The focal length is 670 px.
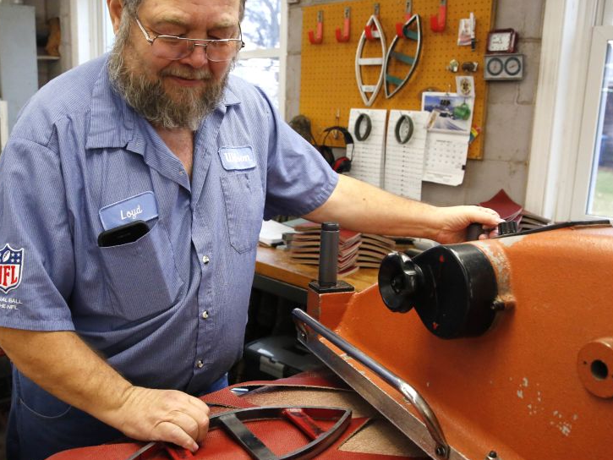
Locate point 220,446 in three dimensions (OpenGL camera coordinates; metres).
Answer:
(-0.13, -0.32, -0.97)

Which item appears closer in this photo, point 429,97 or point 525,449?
point 525,449

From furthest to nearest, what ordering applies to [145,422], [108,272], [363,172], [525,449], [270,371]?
[363,172] > [270,371] > [108,272] > [145,422] > [525,449]

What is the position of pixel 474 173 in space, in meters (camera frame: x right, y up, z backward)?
(0.66, 0.22, -2.74)

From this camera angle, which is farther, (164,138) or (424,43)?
(424,43)

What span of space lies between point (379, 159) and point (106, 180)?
1942mm

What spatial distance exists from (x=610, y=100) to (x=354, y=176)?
1069mm

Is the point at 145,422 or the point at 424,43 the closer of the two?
the point at 145,422

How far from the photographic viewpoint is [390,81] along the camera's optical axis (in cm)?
292

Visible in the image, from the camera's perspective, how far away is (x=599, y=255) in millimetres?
786

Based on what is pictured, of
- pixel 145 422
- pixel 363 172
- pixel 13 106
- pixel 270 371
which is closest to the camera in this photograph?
pixel 145 422

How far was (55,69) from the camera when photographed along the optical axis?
569 cm

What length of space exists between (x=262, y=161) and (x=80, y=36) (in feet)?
14.1

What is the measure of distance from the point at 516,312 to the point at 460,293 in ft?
0.24

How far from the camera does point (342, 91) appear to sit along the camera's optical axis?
314cm

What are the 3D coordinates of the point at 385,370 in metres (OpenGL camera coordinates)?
(0.11, -0.20, -0.98)

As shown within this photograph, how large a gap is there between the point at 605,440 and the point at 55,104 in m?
1.05

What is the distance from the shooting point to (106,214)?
48.1 inches

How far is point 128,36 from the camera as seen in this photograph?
1307mm

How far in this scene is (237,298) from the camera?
56.2 inches

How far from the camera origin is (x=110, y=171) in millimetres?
1249

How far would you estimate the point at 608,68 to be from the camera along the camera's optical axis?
2.51 m

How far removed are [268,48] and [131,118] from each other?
2681mm
